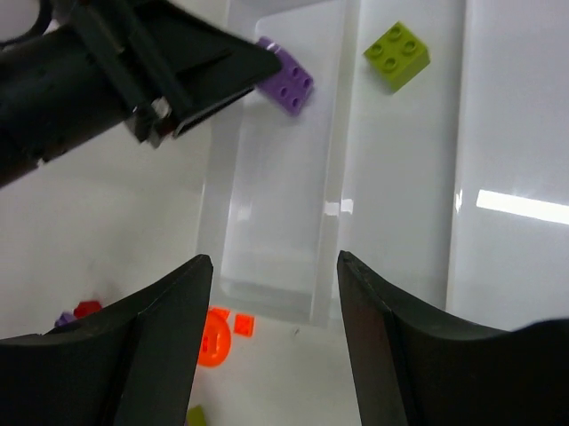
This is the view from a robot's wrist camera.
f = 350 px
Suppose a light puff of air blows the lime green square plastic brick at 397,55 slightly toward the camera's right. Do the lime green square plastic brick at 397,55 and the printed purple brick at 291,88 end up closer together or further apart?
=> further apart
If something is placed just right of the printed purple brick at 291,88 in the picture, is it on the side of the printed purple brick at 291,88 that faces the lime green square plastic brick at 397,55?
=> yes
